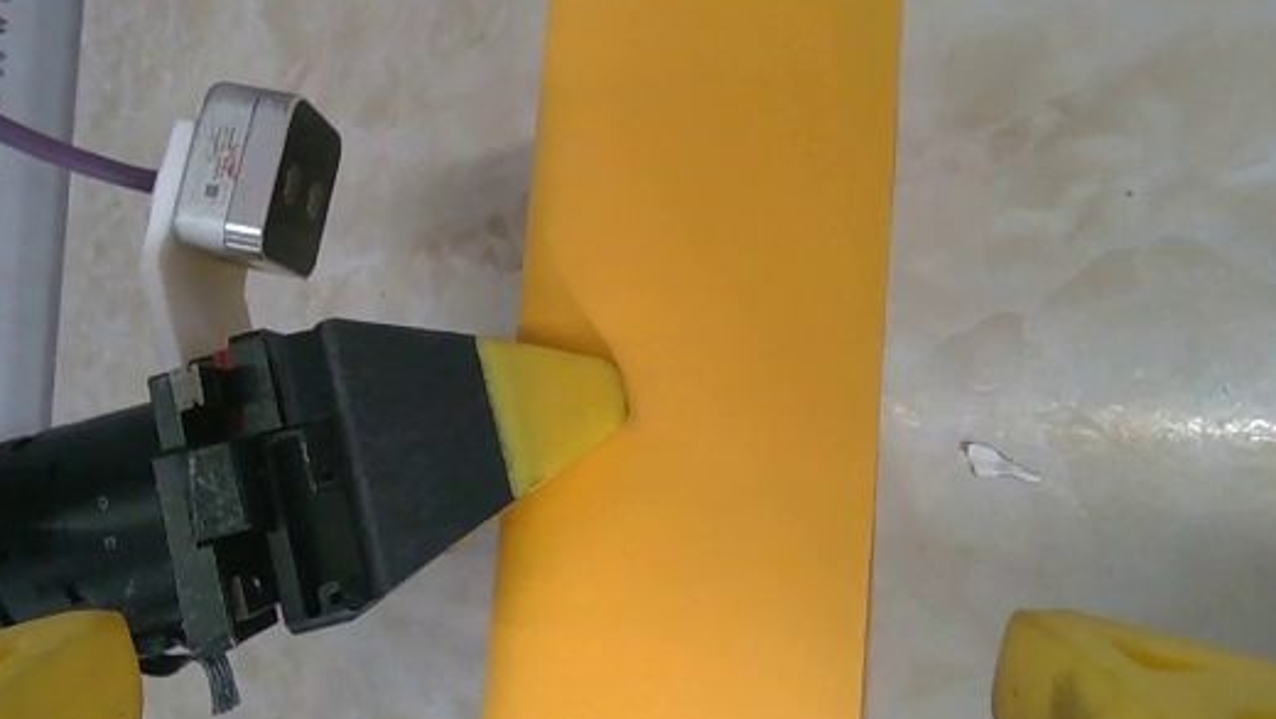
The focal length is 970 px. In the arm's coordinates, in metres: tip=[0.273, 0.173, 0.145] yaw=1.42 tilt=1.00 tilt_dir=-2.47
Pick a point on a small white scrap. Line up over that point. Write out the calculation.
Small white scrap: pixel (997, 465)
Going straight down, the gripper lands at: (1095, 553)
Error right in the image: about -0.018 m
Error up in the image: about 0.017 m
Image right, in the arm's axes = (cos(yaw), sin(yaw)) = (cos(1.42), sin(1.42)) = (0.150, 0.989)
Image up, in the arm's axes = (-sin(yaw), cos(yaw)) = (-0.989, 0.150)
Move = error right * image right + error up * image up = -0.018 * (0.150, 0.989) + 0.017 * (-0.989, 0.150) = (-0.020, -0.015) m
Goal = tip + move = (0.273, 0.173) + (-0.020, -0.015) = (0.253, 0.158) m
Distance to move = sqrt((-0.020)^2 + (-0.015)^2) = 0.025 m
Already lined up (within 0.02 m)? 0.025 >= 0.02, so no
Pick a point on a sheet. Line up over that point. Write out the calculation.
Sheet: pixel (722, 433)
Going straight down, the gripper lands at: (1095, 553)
Error right in the image: about -0.071 m
Error up in the image: about 0.024 m
Image right, in the arm's axes = (cos(yaw), sin(yaw)) = (cos(1.42), sin(1.42)) = (0.150, 0.989)
Image up, in the arm's axes = (-sin(yaw), cos(yaw)) = (-0.989, 0.150)
Move = error right * image right + error up * image up = -0.071 * (0.150, 0.989) + 0.024 * (-0.989, 0.150) = (-0.034, -0.067) m
Goal = tip + move = (0.273, 0.173) + (-0.034, -0.067) = (0.239, 0.106) m
Distance to move = sqrt((-0.034)^2 + (-0.067)^2) = 0.075 m
Already lined up (within 0.02 m)? 0.075 >= 0.02, so no
